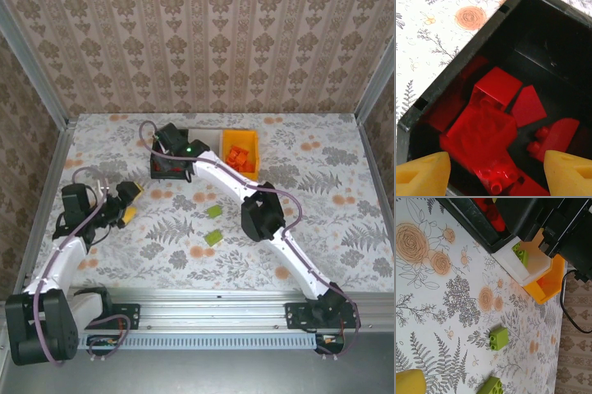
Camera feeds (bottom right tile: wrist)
How deep is the loose green legos near x=498, y=337 relative to the fingertips, in the gripper's pointing direction?
(1) 20.5cm
(2) 9.4cm
Answer: 1
How deep is the black bin near x=479, y=218 relative to the fingertips, in the gripper's pointing direction?
(1) 18.5cm
(2) 11.5cm
Answer: 1
How deep is the white bin near x=528, y=269 relative to the fingertips, in the gripper's pointing direction?
(1) 29.9cm
(2) 42.4cm
Answer: 1
